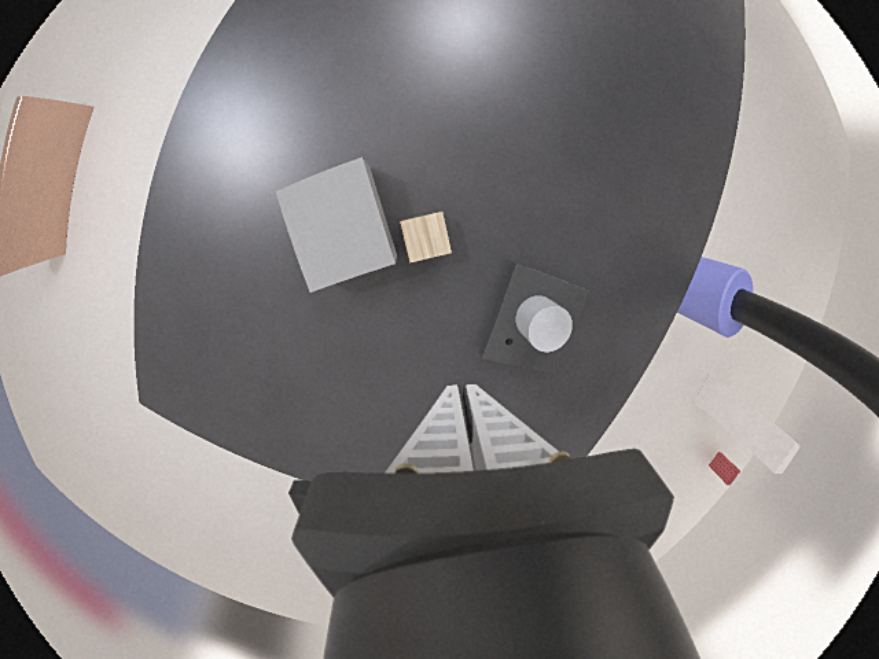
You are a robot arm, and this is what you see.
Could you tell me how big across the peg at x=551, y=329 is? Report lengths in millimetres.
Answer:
35 mm.
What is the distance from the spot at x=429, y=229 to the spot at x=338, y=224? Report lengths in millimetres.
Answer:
58 mm.
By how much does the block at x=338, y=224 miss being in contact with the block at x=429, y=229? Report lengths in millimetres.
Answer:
9 mm.
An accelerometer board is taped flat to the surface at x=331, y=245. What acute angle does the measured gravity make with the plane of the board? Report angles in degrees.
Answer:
90 degrees.
